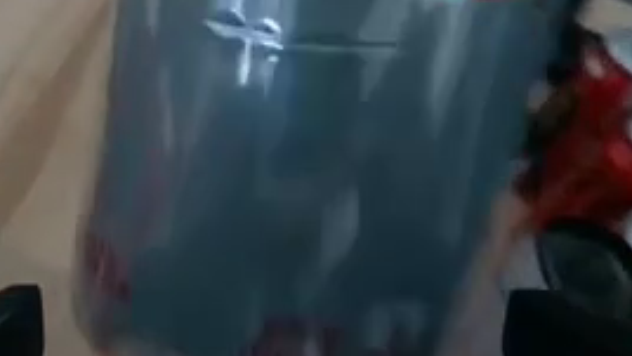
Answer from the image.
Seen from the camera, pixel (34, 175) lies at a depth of 43.8 cm.
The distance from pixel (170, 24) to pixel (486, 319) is 27.4 cm.
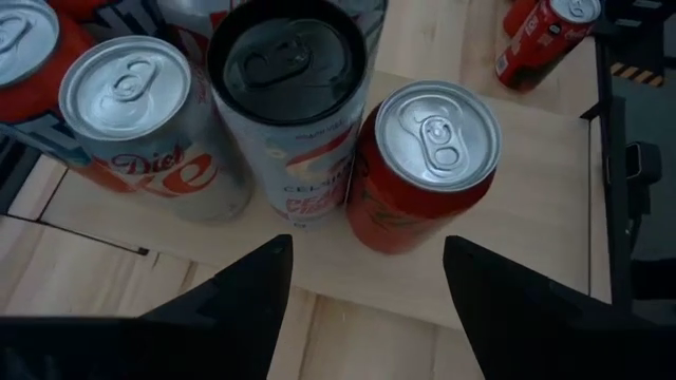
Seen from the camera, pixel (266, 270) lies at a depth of 7.9 cm.
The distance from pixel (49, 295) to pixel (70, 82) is 33.3 cm.
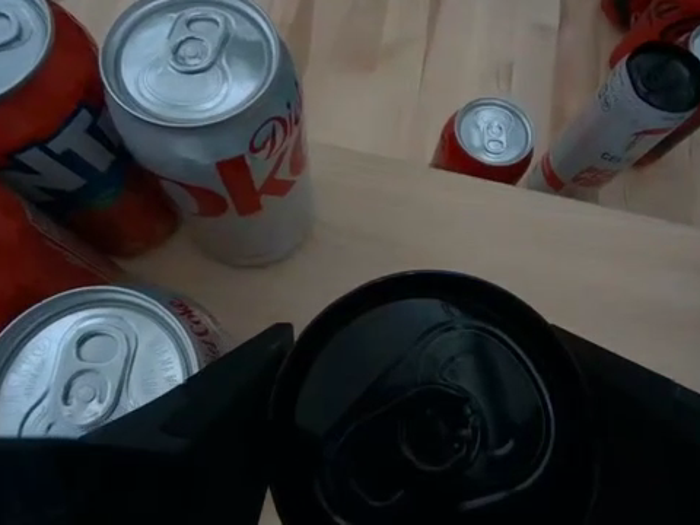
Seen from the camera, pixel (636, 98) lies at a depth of 28.8 cm.
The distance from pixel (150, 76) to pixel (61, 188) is 6.1 cm.
